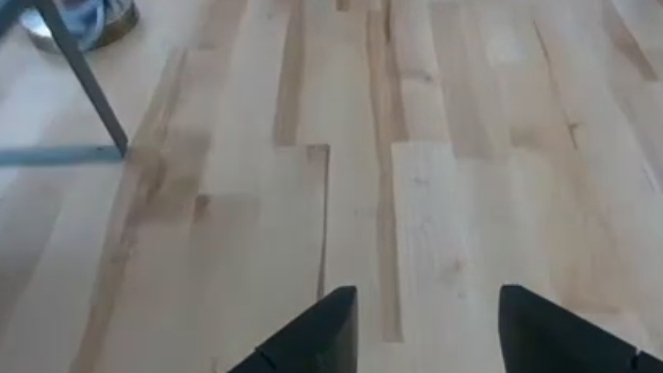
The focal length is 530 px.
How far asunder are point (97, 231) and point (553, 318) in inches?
12.62

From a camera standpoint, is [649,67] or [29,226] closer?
[29,226]

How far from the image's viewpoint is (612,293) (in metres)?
0.275

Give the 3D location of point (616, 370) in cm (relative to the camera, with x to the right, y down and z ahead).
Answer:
(3.8, 2.4, 6.5)

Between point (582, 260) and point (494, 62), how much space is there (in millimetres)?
204

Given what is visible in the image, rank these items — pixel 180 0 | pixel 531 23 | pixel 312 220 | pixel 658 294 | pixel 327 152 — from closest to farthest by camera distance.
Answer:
pixel 658 294 < pixel 312 220 < pixel 327 152 < pixel 531 23 < pixel 180 0

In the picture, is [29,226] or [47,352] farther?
[29,226]

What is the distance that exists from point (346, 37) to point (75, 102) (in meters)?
0.229

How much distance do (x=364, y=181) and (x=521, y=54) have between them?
196 mm

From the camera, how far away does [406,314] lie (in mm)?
282

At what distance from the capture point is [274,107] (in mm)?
415

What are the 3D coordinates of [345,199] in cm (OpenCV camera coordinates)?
(1.0, 0.9, 34.4)

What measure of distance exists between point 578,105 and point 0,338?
405 millimetres

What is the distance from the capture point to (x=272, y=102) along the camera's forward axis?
42.0 cm

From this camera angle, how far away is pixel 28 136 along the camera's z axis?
41.7 cm

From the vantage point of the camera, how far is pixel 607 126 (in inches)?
14.48

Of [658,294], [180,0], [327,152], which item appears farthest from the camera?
[180,0]

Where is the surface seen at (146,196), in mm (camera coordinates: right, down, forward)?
(-122, 7, 363)

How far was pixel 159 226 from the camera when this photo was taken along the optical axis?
344mm

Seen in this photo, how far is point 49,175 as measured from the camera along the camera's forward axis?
1.267ft

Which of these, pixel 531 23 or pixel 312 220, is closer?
pixel 312 220

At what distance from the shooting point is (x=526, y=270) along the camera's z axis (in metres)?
0.293

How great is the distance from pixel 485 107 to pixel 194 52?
0.256 meters
